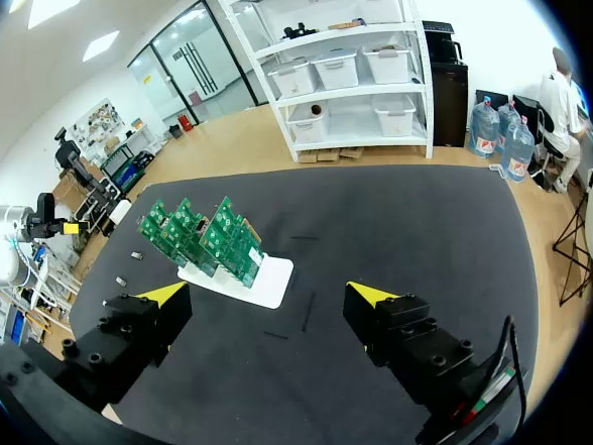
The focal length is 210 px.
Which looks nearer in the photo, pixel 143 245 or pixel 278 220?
pixel 278 220

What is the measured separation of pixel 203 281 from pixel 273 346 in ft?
0.582

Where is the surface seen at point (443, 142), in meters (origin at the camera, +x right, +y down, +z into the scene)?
(1.214, -0.615, 1.340)

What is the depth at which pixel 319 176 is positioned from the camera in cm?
43.3

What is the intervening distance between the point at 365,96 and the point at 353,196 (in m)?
1.687

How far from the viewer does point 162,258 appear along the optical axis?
16.51 inches

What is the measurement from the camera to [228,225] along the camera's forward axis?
23.7 cm

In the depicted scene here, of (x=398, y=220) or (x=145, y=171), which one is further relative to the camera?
(x=145, y=171)

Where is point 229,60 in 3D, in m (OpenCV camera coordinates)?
(-1.019, -2.632, 2.579)

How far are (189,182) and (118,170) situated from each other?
3.733 meters

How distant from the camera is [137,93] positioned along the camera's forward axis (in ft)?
9.877

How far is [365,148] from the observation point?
1.632 meters

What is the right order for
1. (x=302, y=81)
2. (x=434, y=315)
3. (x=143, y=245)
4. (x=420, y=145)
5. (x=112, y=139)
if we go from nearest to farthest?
(x=434, y=315) < (x=143, y=245) < (x=302, y=81) < (x=420, y=145) < (x=112, y=139)

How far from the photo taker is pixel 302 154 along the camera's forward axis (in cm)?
177.2

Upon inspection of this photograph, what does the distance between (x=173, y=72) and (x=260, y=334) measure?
4.499m

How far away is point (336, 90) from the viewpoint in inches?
46.40

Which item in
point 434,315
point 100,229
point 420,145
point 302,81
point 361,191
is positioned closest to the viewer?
point 434,315

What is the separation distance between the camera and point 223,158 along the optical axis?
229.3 centimetres

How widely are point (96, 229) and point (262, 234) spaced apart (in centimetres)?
363.5

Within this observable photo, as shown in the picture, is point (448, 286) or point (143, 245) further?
point (143, 245)

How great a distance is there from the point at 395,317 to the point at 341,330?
0.198 metres

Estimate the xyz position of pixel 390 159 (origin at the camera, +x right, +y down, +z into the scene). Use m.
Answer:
(0.729, -0.463, 1.465)

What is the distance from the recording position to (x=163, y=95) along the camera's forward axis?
325.4 cm
